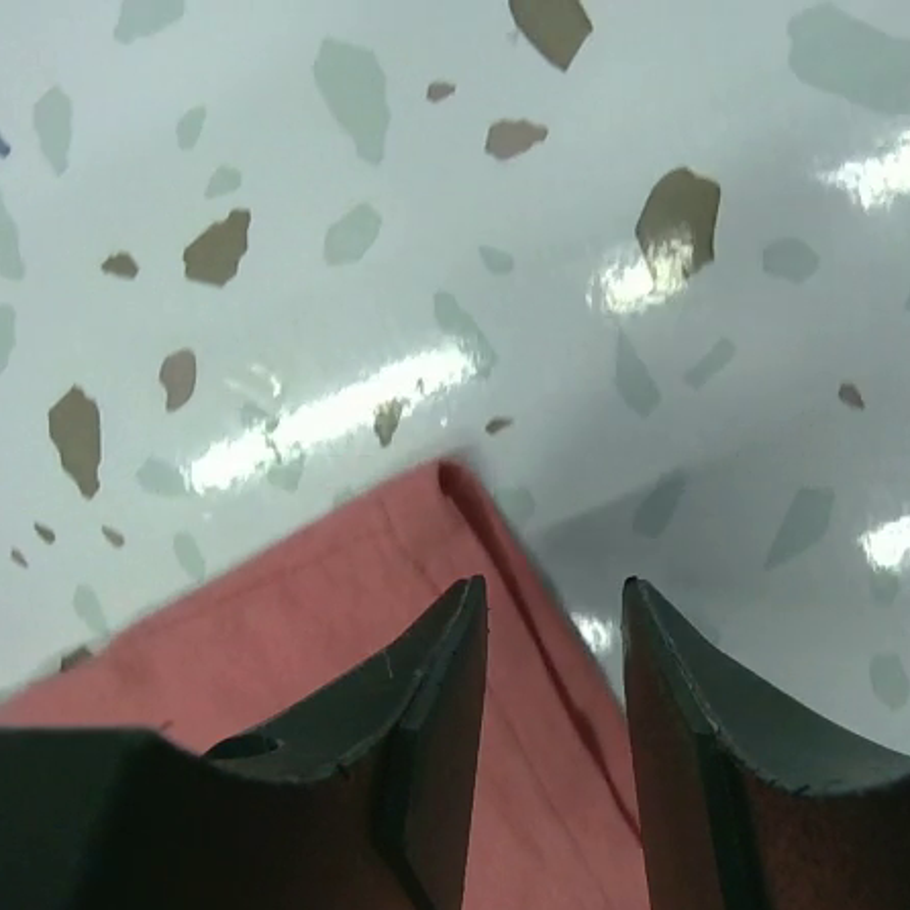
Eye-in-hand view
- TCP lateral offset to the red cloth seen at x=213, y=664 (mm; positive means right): -79
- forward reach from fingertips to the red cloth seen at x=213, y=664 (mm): 8
